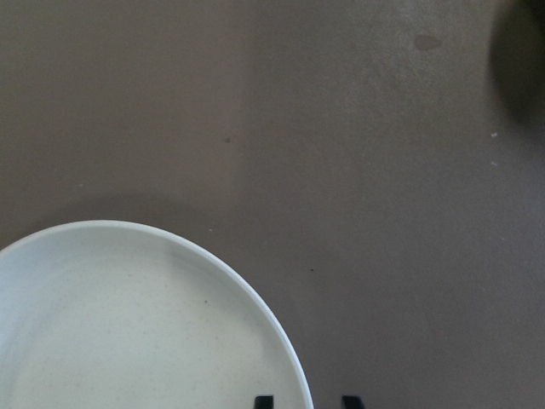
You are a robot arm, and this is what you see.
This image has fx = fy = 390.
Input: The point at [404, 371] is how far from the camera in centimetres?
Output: 19.0 cm
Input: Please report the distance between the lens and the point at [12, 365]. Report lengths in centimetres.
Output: 21.3 cm
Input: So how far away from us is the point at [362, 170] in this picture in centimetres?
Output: 19.9 cm
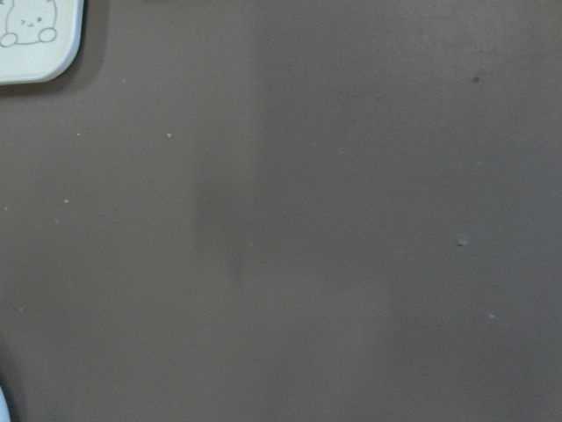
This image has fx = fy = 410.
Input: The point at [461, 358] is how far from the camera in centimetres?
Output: 22.7 cm
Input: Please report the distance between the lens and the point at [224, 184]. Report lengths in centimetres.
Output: 27.5 cm
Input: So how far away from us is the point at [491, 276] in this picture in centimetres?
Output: 22.5 cm
